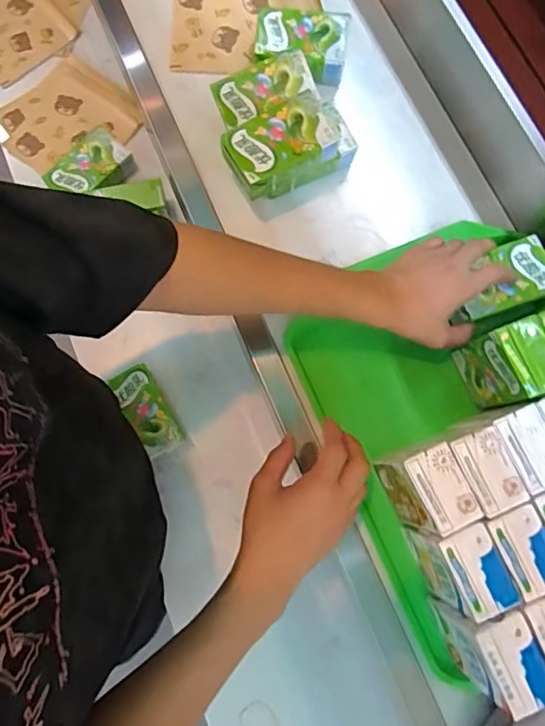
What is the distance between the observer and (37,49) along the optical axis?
0.764 meters

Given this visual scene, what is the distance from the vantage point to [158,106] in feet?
2.432

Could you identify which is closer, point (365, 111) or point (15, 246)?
point (15, 246)

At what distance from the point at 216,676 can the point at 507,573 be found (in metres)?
0.239

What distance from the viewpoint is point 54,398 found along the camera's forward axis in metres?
0.348

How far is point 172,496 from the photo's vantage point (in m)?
0.687

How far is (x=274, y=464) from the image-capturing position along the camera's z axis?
0.478m

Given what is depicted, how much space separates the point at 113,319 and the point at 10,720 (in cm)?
24.1

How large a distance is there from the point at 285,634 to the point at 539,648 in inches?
11.57

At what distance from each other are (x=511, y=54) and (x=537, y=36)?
9.0 cm

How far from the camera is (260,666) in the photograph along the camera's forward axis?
25.52 inches

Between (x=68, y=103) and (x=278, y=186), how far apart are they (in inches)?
15.58

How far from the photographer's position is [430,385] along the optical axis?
0.589 meters

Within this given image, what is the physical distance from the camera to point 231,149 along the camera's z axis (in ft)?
1.759

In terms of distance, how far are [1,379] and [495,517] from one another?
389mm

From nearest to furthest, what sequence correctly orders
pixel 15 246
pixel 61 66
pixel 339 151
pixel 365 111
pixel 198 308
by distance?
pixel 15 246 < pixel 198 308 < pixel 339 151 < pixel 365 111 < pixel 61 66

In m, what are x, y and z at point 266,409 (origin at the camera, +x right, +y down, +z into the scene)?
(-0.009, 0.055, 0.671)

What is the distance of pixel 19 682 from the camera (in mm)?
268

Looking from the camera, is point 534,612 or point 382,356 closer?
point 534,612

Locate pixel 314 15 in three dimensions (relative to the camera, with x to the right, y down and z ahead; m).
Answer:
(0.049, -0.406, 0.607)

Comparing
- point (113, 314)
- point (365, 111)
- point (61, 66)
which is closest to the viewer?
point (113, 314)

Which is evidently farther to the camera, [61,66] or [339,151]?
[61,66]

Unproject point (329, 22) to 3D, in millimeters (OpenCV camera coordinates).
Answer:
(66, -396, 607)
